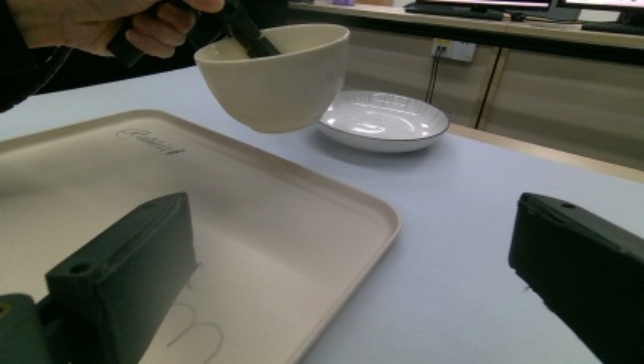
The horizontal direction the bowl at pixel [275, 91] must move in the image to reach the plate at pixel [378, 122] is right.
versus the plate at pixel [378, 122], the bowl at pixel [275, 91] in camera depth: closer
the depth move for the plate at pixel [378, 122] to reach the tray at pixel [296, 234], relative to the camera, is closer
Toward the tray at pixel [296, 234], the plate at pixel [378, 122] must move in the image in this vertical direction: down.
